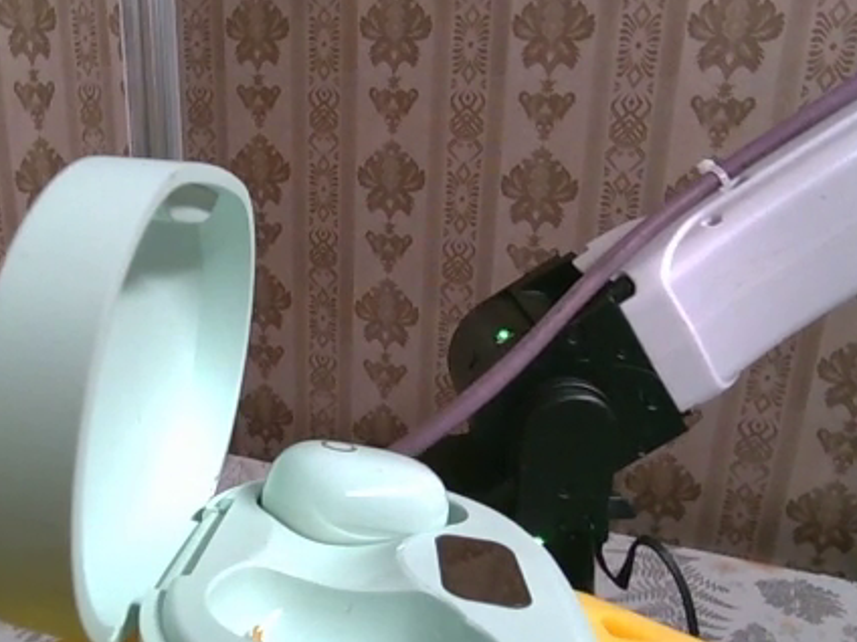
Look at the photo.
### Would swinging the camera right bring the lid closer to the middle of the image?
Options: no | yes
no

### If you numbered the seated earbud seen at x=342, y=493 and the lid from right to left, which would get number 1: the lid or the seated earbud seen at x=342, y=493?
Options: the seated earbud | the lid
the seated earbud

